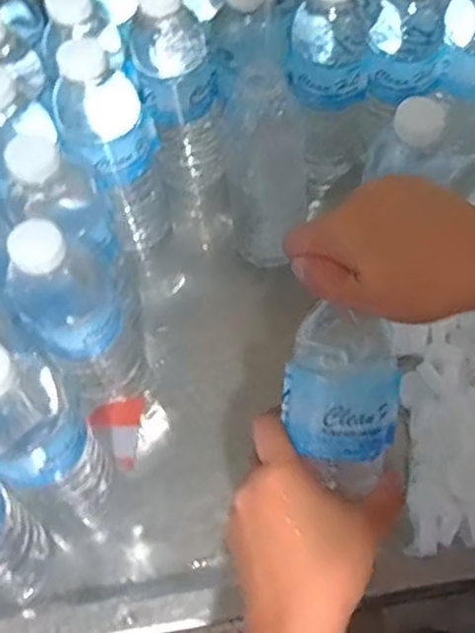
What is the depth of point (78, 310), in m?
0.47
